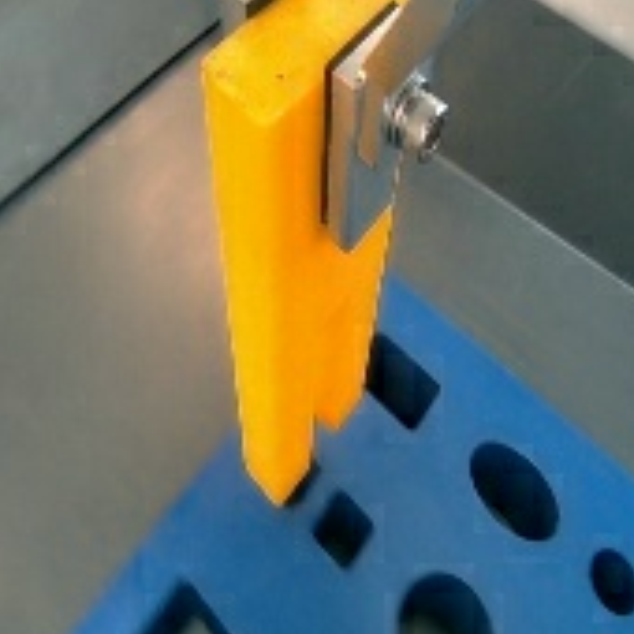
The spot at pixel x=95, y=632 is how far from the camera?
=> 24.9 centimeters.
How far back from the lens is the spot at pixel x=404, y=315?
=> 33.4 centimeters.
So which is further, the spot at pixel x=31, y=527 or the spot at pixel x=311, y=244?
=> The spot at pixel x=31, y=527.
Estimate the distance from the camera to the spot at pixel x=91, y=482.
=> 32.9 centimeters.
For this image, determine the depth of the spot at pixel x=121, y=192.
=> 43.2 centimeters.
